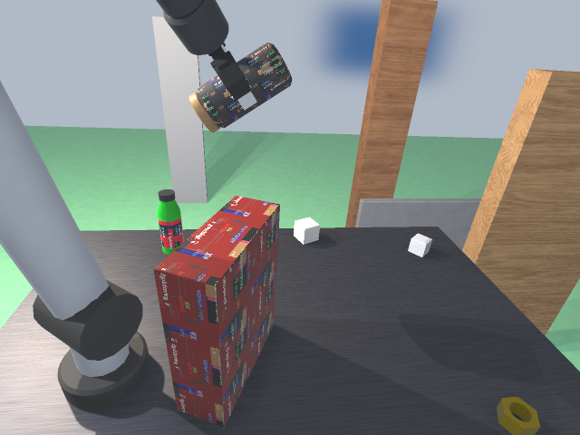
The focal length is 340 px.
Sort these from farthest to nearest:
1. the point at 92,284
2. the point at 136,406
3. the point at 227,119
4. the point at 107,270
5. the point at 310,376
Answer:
the point at 107,270 → the point at 227,119 → the point at 310,376 → the point at 136,406 → the point at 92,284

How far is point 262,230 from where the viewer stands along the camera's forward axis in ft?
1.287

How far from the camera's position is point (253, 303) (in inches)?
16.33

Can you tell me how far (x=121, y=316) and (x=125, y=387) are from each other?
0.099 m

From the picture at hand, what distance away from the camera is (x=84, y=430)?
1.280ft

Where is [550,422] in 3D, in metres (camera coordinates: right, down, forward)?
(0.332, 0.262, 0.432)

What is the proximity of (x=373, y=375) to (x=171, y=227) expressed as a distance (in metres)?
0.447

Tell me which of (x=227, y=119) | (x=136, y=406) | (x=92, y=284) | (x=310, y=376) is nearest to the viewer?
(x=92, y=284)

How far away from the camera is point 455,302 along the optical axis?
620mm

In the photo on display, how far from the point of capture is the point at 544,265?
141.5 centimetres

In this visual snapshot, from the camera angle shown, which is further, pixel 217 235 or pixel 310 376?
pixel 310 376

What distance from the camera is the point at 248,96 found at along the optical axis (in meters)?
0.487

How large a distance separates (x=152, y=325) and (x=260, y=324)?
18.6 centimetres

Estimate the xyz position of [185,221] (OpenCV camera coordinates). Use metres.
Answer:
(-0.810, 0.032, 2.620)

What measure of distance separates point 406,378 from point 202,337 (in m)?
0.306

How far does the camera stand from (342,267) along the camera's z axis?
0.690 meters

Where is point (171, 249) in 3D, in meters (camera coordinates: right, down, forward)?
(-0.241, 0.065, 0.689)

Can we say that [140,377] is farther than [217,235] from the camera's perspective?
Yes

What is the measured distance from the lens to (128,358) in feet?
1.432

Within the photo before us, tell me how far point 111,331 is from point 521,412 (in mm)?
514

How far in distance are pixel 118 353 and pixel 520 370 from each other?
0.560 meters

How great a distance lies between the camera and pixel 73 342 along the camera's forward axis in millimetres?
354

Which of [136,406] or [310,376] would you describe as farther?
[310,376]
